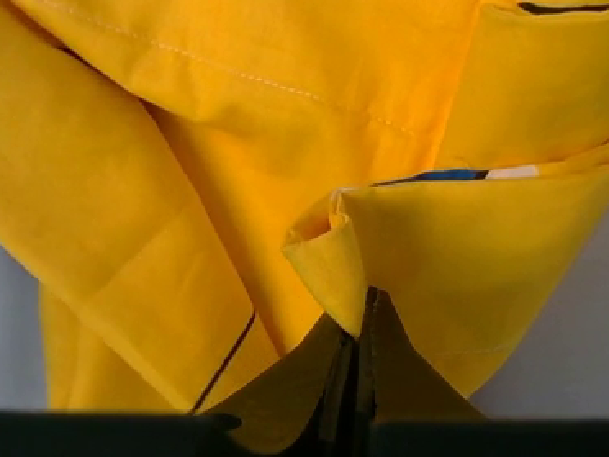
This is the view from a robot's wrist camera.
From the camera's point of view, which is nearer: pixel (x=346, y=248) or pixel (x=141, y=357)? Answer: Pixel (x=346, y=248).
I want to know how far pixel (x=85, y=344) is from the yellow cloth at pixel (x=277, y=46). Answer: 132 mm.
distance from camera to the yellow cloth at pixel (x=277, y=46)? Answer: 190 mm.
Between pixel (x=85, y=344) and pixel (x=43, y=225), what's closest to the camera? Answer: Pixel (x=43, y=225).
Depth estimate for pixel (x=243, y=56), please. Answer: 194 mm.
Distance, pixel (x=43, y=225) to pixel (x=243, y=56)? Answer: 78 mm.
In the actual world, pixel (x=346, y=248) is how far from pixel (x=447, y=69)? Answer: 75 mm.
